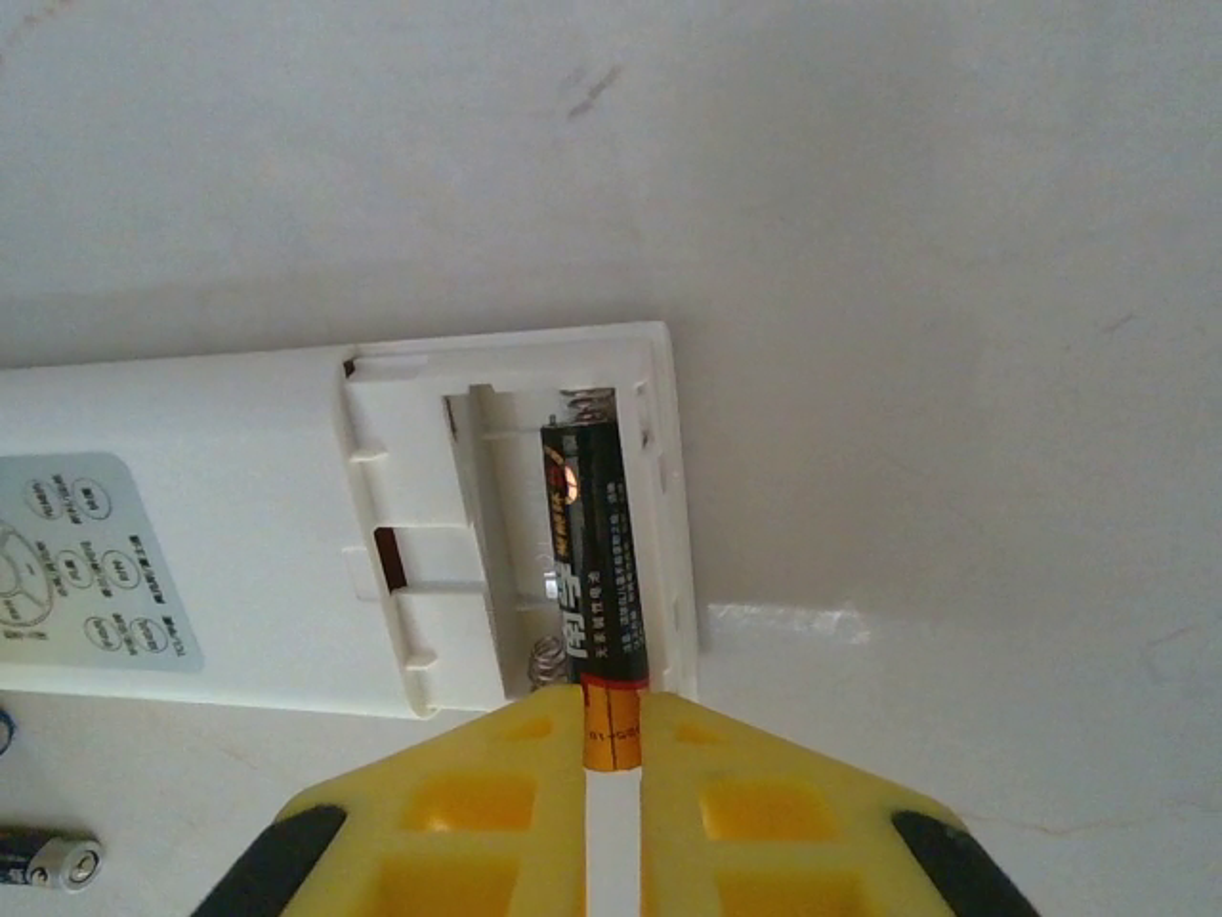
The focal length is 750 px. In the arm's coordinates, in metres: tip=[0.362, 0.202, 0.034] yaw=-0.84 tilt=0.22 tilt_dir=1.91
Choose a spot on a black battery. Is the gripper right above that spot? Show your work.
Black battery: at (592, 564)
Spot straight below the gripper: (642, 641)
Gap right in the image ≈ -0.004 m
Gap up in the image ≈ 0.021 m
Image right, in the arm's axes = (cos(yaw), sin(yaw)) = (cos(-0.84), sin(-0.84)) = (0.667, -0.745)
Image up, in the arm's axes = (-sin(yaw), cos(yaw)) = (0.745, 0.667)
Move = gap right × image right + gap up × image up = -0.004 × (0.667, -0.745) + 0.021 × (0.745, 0.667) = (0.013, 0.017) m
New position = tip + move = (0.362, 0.202) + (0.013, 0.017) = (0.375, 0.219) m
Distance to move = √(0.013² + 0.017²) = 0.021 m
Lined up (within 0.02 m)? 0.021 ≥ 0.02, so no
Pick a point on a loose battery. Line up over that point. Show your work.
Loose battery: at (46, 860)
Spot straight below the gripper: (642, 641)
Gap right in the image ≈ -0.128 m
Gap up in the image ≈ -0.075 m
Image right, in the arm's axes = (cos(yaw), sin(yaw)) = (cos(-0.84), sin(-0.84)) = (0.667, -0.745)
Image up, in the arm's axes = (-sin(yaw), cos(yaw)) = (0.745, 0.667)
Move = gap right × image right + gap up × image up = -0.128 × (0.667, -0.745) + (-0.075) × (0.745, 0.667) = (-0.141, 0.045) m
New position = tip + move = (0.362, 0.202) + (-0.141, 0.045) = (0.221, 0.247) m
Distance to move = √((-0.141)² + 0.045²) = 0.148 m
Lined up to begin with (within 0.02 m)? 0.148 ≥ 0.02, so no
